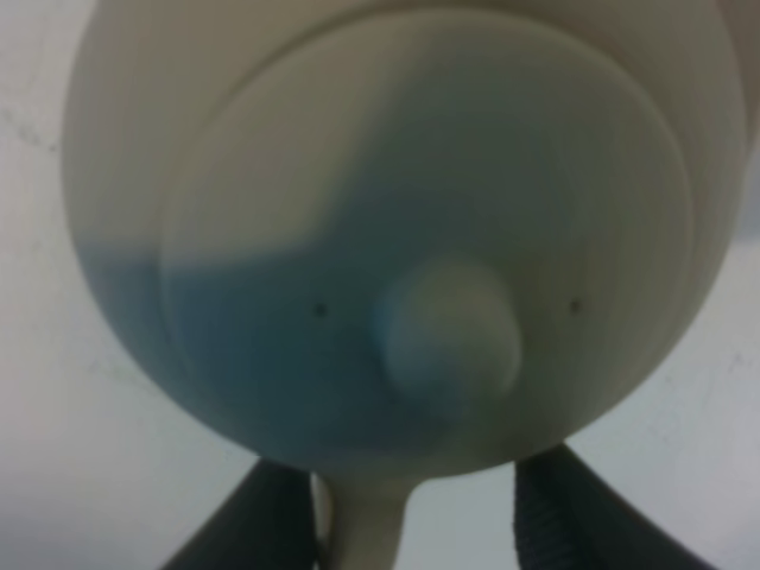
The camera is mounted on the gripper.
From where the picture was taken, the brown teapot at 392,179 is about 2.9 in away.
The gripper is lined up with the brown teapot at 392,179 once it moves 0.1 in left and 2.2 in up.
